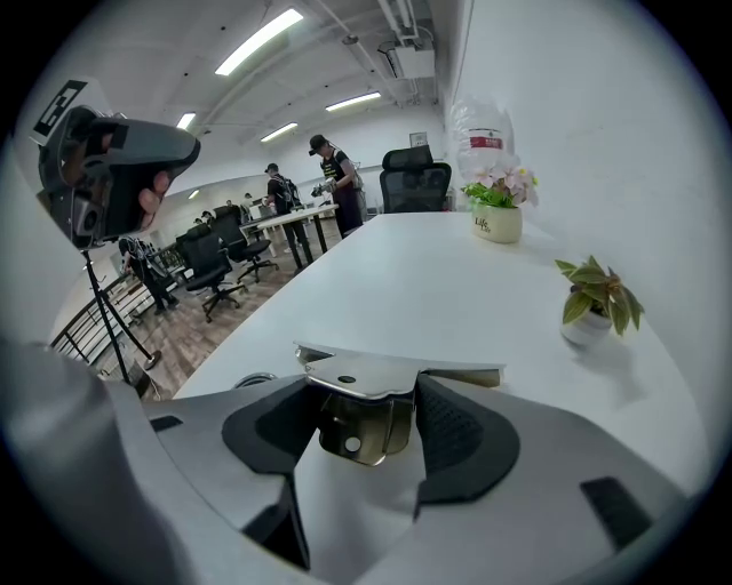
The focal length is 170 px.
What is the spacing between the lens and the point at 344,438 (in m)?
0.08

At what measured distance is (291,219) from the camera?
1542 millimetres

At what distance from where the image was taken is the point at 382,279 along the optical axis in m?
0.26

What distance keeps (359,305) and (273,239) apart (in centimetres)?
454.9

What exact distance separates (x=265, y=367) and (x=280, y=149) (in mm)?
6858

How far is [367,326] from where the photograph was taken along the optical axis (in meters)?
0.18

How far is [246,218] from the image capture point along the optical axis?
3.22 m

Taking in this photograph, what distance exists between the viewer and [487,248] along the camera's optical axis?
12.11 inches

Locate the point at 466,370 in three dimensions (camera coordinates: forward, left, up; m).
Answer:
(0.107, -0.070, -0.057)

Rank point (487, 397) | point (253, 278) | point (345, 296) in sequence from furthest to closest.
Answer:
point (253, 278)
point (345, 296)
point (487, 397)

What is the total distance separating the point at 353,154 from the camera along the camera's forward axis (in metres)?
4.15

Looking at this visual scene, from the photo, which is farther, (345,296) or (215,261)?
(215,261)

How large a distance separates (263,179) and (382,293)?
6.81m

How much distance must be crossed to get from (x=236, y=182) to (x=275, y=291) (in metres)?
4.83

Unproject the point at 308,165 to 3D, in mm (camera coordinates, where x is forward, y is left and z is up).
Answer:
(4491, 1856, 3913)

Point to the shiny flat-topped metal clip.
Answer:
(394, 369)

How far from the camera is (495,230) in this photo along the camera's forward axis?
1.036 feet

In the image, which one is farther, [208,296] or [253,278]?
[253,278]
